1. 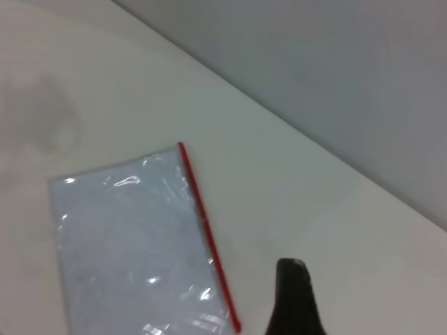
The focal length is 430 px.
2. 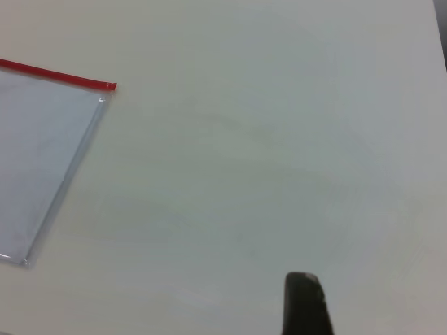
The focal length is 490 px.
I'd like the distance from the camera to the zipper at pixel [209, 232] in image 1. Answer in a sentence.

The depth is 70 centimetres.

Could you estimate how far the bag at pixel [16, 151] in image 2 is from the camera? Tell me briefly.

53 centimetres.

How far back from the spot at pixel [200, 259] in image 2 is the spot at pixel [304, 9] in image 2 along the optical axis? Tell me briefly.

By about 21 centimetres.

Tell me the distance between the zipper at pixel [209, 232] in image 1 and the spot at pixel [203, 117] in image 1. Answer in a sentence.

The distance is about 23 centimetres.

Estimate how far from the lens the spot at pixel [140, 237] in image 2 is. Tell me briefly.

Roughly 50 centimetres.

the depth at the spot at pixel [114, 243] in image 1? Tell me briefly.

Roughly 68 centimetres from the viewpoint.

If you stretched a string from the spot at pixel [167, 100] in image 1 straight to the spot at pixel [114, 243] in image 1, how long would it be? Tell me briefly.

About 29 centimetres.

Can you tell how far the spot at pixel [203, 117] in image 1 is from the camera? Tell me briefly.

Roughly 81 centimetres.

